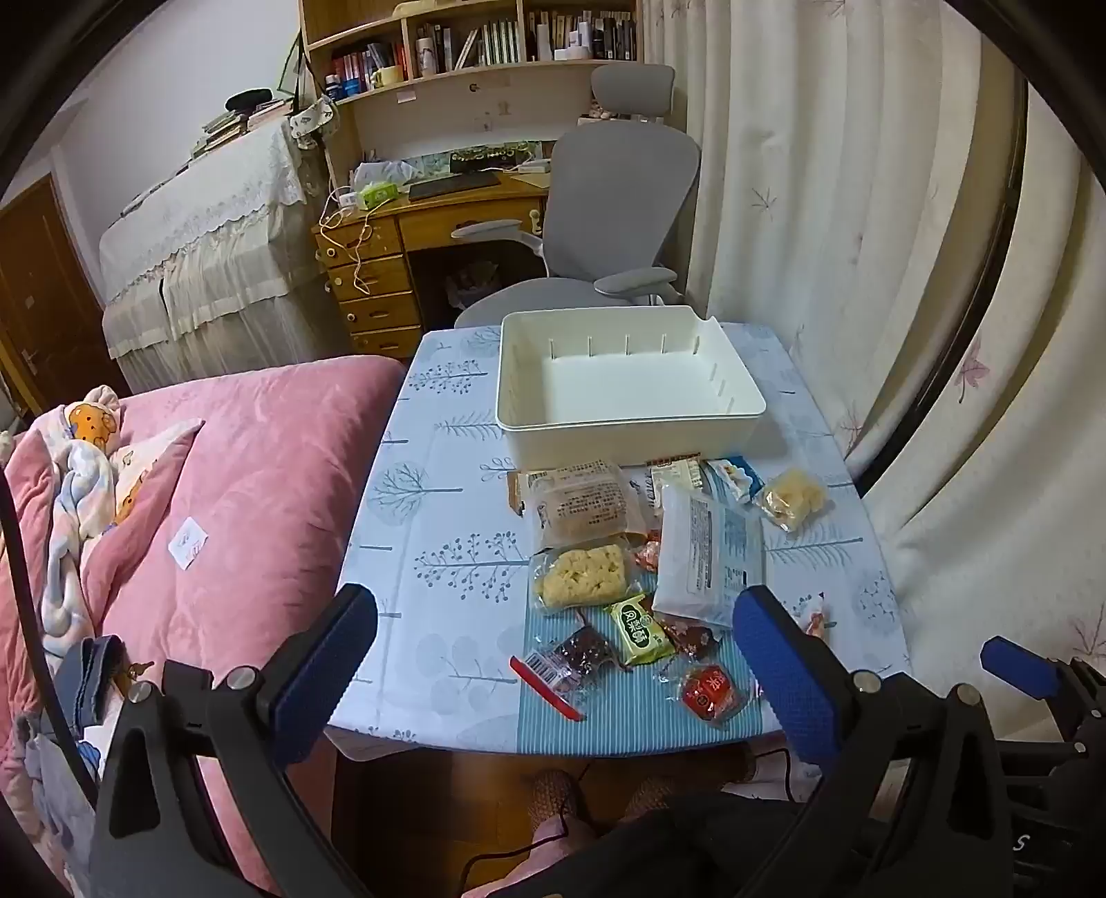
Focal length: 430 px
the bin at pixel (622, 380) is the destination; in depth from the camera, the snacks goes farther
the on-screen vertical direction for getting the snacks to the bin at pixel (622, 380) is up
